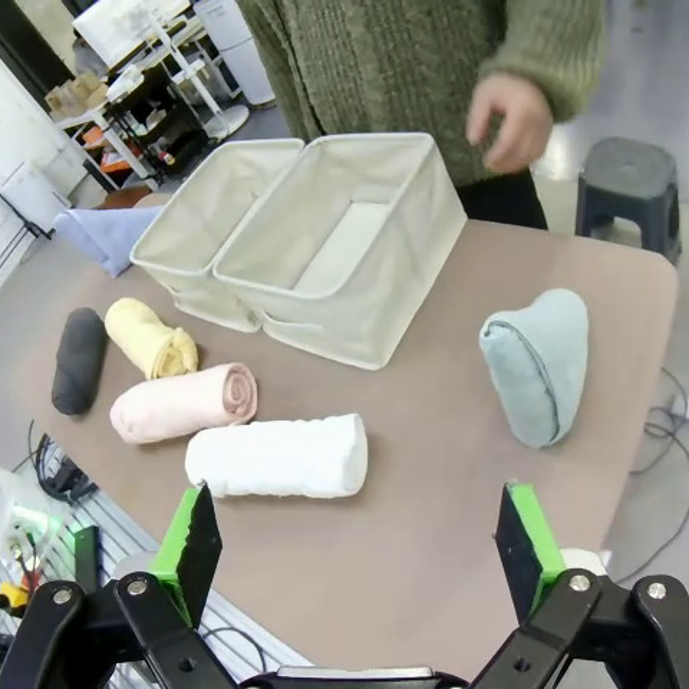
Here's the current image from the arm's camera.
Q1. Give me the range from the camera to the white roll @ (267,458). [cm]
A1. 55.3

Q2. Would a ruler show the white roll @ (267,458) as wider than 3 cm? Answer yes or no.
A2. Yes.

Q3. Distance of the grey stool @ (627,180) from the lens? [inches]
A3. 49.3

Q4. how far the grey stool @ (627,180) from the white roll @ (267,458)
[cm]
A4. 126.7

